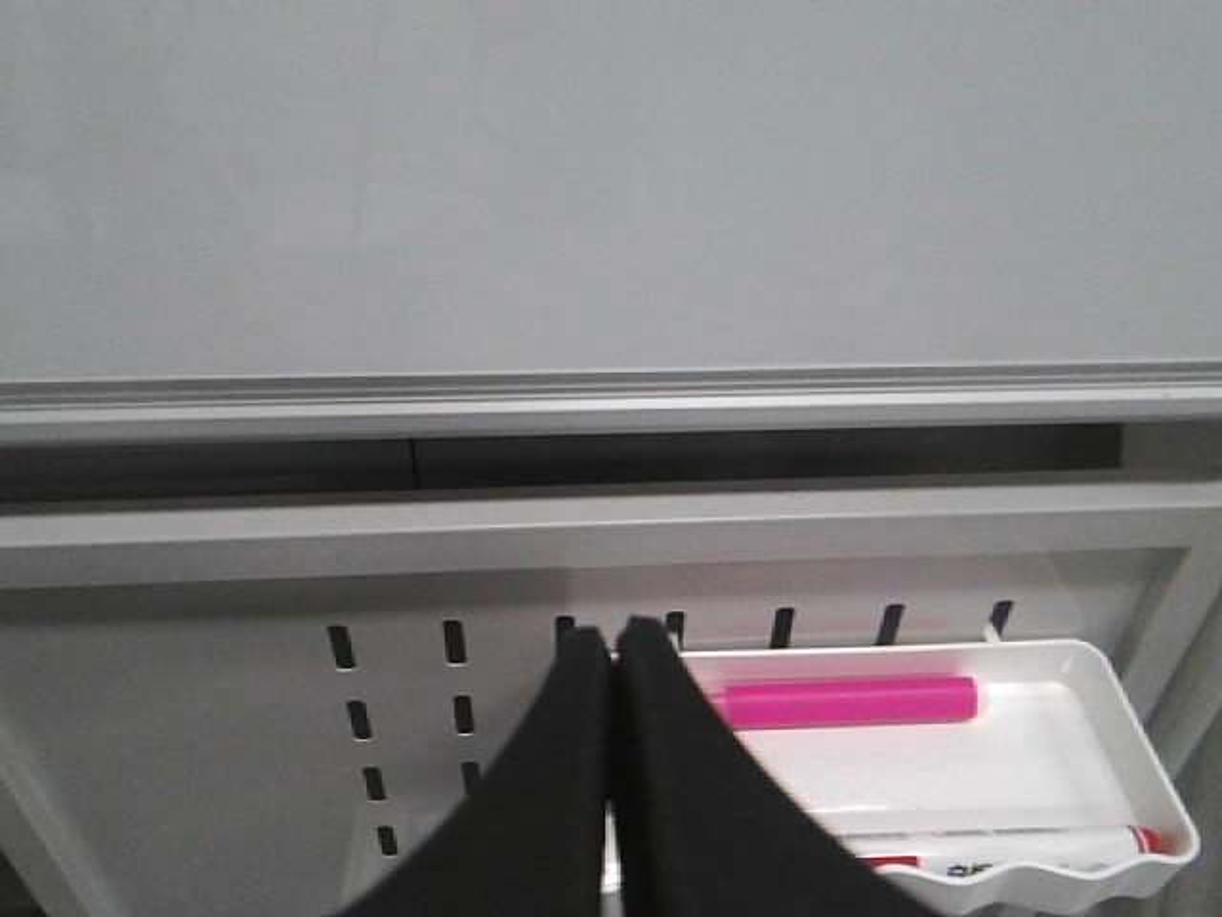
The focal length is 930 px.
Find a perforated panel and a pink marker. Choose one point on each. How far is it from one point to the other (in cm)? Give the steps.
Perforated panel: pixel (287, 650), depth ≈ 34.2 cm
Pink marker: pixel (850, 702), depth ≈ 34.5 cm
Difference in the image plane ≈ 20.7 cm
Depth difference = 34.5 - 34.2 = 0.3 cm
Distance = √(difference in the image plane² + depth difference²) = √(20.7² + 0.3²) = 20.7 cm
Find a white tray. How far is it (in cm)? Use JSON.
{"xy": [1127, 767], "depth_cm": 32.6}
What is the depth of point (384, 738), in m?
0.378
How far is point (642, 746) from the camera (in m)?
0.085
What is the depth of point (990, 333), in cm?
27.2
